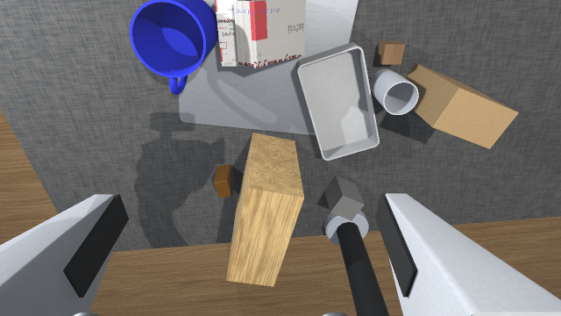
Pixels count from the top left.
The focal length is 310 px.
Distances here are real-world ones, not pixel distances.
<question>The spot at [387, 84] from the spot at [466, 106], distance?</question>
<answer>approx. 10 cm</answer>
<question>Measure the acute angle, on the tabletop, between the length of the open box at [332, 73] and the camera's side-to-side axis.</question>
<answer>approx. 72 degrees</answer>
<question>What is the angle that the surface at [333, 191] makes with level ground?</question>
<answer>approx. 90 degrees</answer>
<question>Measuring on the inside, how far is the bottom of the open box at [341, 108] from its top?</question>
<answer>approx. 3 cm</answer>
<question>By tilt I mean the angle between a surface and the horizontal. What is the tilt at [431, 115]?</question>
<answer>approx. 90 degrees</answer>
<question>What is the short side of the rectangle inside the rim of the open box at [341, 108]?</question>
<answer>approx. 9 cm</answer>
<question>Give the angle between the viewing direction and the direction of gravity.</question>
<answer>approx. 30 degrees</answer>
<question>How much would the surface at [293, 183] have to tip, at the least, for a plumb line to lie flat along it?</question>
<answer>approx. 0 degrees</answer>
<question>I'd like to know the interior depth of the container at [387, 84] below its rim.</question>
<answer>approx. 7 cm</answer>
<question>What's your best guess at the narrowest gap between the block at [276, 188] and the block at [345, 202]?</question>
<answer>approx. 9 cm</answer>
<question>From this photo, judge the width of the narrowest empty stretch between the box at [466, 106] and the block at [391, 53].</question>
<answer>approx. 3 cm</answer>
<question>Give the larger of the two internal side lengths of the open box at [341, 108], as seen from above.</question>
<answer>approx. 17 cm</answer>
